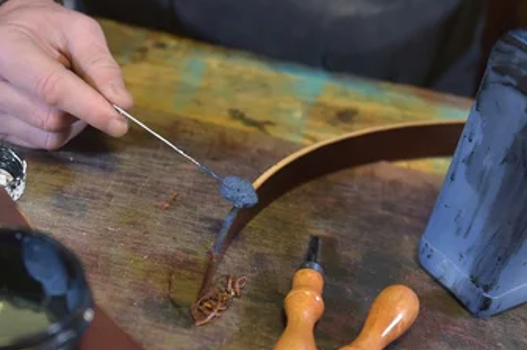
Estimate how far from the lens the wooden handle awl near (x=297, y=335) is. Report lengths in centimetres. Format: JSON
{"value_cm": 76.9}
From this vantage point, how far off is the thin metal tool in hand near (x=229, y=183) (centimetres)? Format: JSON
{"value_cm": 84.5}
